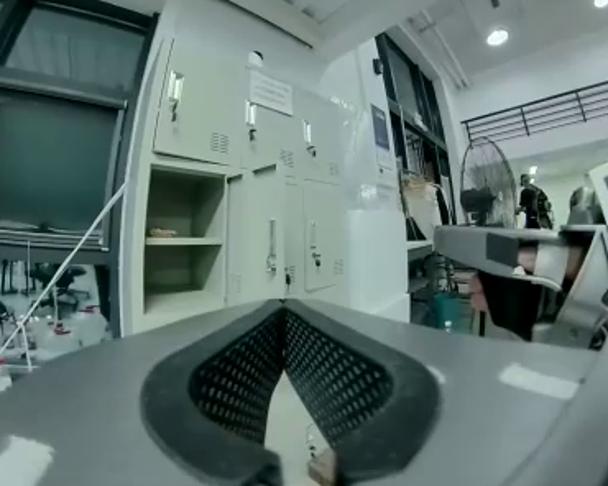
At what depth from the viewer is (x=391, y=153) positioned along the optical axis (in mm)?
2421

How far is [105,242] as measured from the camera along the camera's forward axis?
1030mm

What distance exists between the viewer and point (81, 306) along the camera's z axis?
1.095m

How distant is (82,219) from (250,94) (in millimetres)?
1089

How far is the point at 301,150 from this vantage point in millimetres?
978

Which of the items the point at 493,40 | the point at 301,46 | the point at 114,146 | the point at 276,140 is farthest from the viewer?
the point at 493,40

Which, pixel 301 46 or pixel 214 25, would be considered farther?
pixel 301 46

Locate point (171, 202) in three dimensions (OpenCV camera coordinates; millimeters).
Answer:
(-589, -161, 1008)

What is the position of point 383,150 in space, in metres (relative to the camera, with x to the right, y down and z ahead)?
(0.813, -0.902, 2.303)

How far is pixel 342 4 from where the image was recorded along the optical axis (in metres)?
1.345

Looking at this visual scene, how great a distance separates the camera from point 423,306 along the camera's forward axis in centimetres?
226.2

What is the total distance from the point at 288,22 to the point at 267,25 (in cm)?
16.4

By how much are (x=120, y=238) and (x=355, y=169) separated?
1.727 metres

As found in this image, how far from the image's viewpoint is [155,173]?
711 mm

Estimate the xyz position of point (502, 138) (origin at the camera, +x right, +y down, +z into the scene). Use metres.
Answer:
(4.850, -2.246, 4.769)

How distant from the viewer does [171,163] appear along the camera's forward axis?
63.4 centimetres

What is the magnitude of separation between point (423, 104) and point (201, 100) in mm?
5189

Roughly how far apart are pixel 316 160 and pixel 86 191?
1207 mm

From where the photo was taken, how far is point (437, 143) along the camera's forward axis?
14.967 feet

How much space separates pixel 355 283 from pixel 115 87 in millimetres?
1761

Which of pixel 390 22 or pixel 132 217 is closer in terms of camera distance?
pixel 132 217

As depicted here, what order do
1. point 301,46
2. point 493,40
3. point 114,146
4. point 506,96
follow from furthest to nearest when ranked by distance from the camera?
point 506,96
point 493,40
point 301,46
point 114,146

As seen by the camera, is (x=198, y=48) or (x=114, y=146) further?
(x=114, y=146)
